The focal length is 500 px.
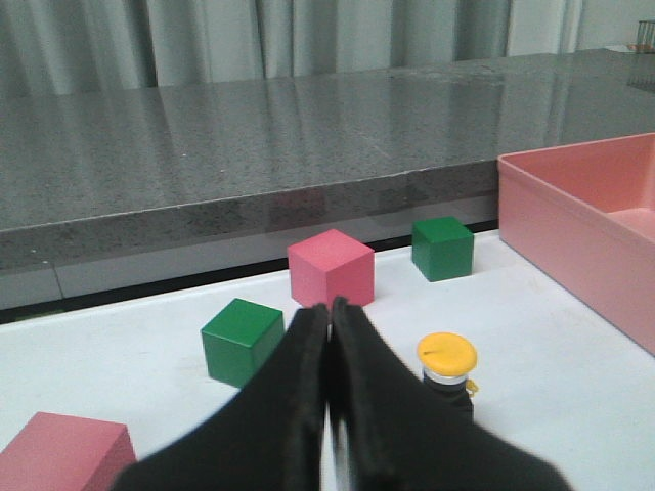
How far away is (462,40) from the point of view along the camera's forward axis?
47.63 inches

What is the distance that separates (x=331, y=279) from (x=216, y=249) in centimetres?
14.2

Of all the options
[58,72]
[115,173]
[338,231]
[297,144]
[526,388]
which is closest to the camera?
[526,388]

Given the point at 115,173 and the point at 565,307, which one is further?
the point at 115,173

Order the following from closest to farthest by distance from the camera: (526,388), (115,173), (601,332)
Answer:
(526,388) → (601,332) → (115,173)

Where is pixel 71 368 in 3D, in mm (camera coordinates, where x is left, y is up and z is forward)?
(218, -124, 430)

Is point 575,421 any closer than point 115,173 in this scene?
Yes

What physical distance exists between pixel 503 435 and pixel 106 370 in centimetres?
31.8

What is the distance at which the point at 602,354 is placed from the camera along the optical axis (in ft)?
1.369

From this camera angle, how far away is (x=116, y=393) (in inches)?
15.90

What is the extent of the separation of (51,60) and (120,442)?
2.949ft

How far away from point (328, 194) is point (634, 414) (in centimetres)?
32.3

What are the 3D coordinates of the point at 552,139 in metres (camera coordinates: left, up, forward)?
(-0.279, 0.104, 0.629)

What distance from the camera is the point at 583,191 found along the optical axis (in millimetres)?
610

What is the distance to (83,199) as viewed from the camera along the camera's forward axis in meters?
0.511

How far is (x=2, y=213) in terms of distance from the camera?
0.489 m

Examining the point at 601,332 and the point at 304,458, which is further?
the point at 601,332

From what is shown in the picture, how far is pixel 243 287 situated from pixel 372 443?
1.554ft

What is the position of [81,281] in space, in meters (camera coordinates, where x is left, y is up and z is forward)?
(0.244, -0.058, 0.499)

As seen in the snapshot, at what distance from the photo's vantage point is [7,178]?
0.576m

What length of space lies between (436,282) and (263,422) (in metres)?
0.469

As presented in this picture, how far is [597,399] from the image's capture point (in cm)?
37.7

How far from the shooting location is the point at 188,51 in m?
1.046
